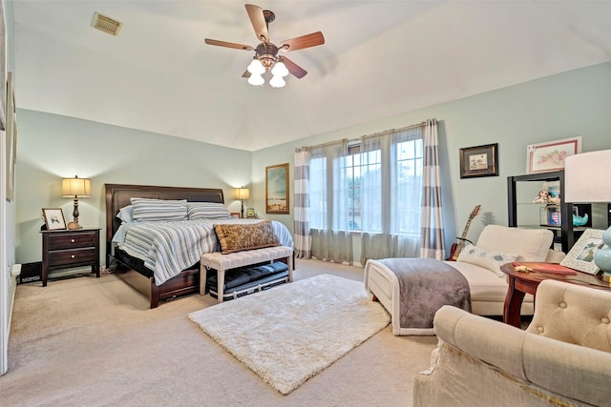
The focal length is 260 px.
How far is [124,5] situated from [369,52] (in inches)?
106

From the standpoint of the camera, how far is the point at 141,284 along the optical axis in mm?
3029

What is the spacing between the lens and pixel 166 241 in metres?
2.76

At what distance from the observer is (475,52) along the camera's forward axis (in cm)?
283

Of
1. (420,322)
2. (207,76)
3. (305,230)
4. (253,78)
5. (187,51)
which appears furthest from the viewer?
(305,230)

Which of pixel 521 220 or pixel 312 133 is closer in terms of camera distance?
pixel 521 220

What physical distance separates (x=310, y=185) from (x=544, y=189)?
342cm

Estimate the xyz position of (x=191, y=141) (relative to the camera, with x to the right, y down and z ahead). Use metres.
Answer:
(-2.43, -1.32, 5.45)

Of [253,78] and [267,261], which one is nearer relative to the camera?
[253,78]

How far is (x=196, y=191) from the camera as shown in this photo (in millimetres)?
5438

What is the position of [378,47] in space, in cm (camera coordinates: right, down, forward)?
(88, -189, 308)

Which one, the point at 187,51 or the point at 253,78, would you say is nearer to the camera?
the point at 253,78

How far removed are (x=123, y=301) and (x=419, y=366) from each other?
301cm

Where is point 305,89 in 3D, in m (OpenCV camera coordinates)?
(-0.01, -1.84, 4.11)

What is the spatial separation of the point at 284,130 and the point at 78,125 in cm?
340

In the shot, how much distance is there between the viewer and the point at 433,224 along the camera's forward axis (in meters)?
3.53

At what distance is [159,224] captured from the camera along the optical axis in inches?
140

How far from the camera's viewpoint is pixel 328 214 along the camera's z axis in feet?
15.8

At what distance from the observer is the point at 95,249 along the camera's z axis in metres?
3.78

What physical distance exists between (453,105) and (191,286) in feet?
13.4

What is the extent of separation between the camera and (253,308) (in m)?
2.58

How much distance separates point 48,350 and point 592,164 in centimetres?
393

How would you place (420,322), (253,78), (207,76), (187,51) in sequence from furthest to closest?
(207,76)
(187,51)
(253,78)
(420,322)
